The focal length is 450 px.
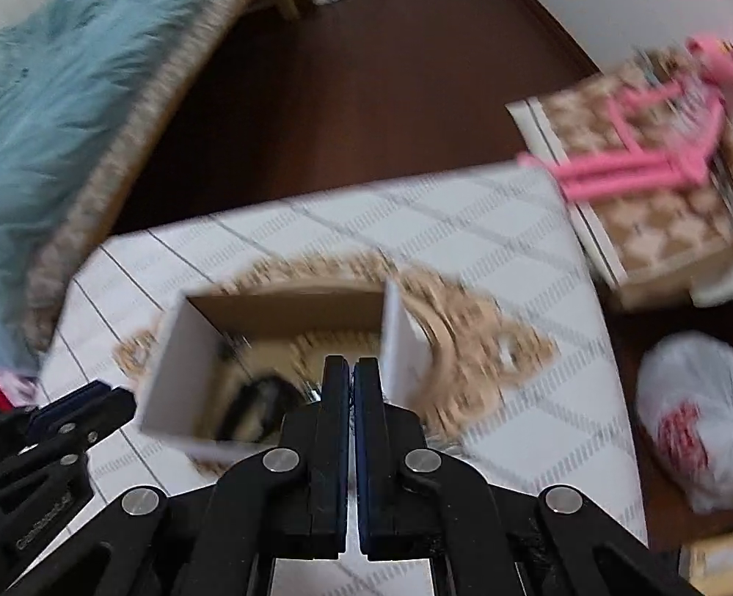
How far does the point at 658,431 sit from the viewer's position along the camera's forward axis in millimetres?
523

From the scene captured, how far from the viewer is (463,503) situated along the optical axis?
0.232 feet

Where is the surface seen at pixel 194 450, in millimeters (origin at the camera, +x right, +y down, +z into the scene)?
(-119, 109, 291)

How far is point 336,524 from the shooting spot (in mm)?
72

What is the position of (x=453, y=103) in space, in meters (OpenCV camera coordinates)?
(0.262, -0.565, 1.227)

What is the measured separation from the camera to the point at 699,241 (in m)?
0.539

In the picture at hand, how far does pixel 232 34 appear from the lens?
202.5 cm

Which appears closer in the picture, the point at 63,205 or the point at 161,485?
the point at 161,485

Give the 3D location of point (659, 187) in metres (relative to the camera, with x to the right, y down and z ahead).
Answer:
(0.481, -0.166, 0.609)

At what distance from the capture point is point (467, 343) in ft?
1.101

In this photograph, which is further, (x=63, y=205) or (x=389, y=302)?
(x=63, y=205)

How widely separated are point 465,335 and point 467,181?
16.7cm

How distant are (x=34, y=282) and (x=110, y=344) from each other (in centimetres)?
25.1

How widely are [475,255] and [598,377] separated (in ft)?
0.484

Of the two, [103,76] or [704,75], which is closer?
[704,75]

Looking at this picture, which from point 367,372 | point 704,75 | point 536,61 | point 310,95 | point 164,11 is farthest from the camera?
point 310,95

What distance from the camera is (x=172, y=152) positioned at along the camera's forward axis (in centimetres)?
146.0

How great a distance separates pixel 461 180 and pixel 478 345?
0.180 m

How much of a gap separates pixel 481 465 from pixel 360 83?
4.606ft

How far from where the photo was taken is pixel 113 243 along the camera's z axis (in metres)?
0.519

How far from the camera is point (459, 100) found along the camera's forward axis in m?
1.231

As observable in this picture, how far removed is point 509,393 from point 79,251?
0.651 meters

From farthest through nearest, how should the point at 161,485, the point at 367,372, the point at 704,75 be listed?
the point at 704,75 → the point at 161,485 → the point at 367,372
